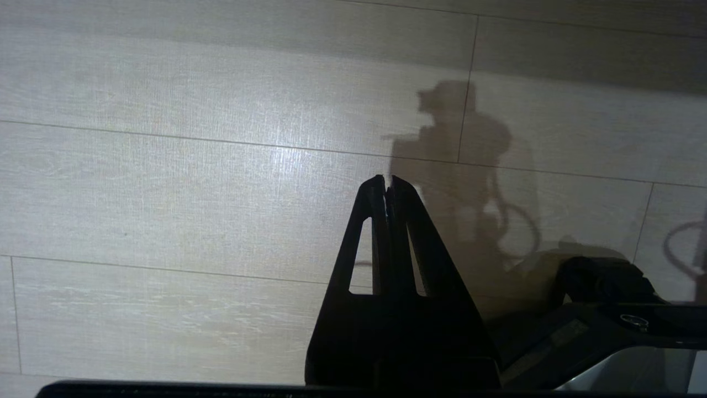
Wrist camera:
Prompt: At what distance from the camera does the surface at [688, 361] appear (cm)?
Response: 29.1 cm.

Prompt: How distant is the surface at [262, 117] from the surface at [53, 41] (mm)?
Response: 289 mm.

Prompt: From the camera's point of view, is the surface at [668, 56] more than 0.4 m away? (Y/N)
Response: Y.

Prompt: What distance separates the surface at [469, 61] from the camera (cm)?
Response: 48.0 cm.

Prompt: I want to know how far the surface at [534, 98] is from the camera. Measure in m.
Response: 0.489 m.

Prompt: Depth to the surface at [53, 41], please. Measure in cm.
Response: 47.3 cm.

